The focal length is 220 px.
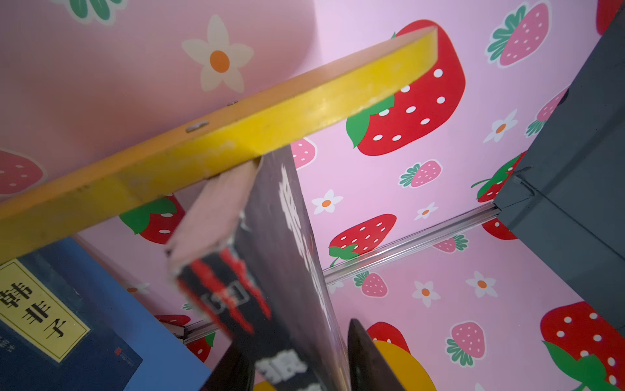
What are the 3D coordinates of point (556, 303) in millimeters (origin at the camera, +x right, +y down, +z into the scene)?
(566, 202, 488)

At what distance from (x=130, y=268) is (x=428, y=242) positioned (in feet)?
2.328

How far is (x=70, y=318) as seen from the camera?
0.686 ft

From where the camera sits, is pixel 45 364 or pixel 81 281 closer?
pixel 45 364

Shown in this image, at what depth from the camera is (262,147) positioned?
0.071 m

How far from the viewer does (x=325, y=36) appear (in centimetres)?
23.1

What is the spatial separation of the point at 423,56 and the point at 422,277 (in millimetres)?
621

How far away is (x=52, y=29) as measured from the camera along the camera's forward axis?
174mm

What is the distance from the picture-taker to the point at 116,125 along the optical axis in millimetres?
233

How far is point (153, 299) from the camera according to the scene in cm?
48.7

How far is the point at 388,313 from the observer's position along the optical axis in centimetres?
56.3

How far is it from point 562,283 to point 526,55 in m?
0.500

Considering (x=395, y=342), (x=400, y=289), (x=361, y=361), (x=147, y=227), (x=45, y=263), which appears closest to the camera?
(x=361, y=361)

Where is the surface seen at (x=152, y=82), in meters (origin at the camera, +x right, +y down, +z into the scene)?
(-0.149, -0.114, 0.216)

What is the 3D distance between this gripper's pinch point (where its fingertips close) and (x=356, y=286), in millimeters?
573

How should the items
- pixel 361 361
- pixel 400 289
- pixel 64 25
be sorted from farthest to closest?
pixel 400 289 → pixel 64 25 → pixel 361 361

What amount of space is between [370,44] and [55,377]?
1.427 feet

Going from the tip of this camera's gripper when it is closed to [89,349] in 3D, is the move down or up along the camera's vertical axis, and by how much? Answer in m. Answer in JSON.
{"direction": "down", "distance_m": 0.085}

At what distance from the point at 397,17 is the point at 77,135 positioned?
1.184 feet

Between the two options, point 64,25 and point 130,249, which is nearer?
point 64,25

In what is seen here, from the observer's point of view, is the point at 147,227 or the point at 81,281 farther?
the point at 147,227

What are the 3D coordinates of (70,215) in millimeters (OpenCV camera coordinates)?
(-75, 3, 71)

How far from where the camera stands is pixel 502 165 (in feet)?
1.656

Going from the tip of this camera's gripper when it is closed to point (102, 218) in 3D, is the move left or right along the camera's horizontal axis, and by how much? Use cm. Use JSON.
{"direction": "left", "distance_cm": 6.6}

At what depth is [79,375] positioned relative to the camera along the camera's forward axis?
20.8 centimetres

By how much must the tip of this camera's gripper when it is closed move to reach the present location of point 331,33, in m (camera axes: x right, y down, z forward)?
(0.030, -0.220, 0.137)

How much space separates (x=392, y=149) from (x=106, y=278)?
1.545ft
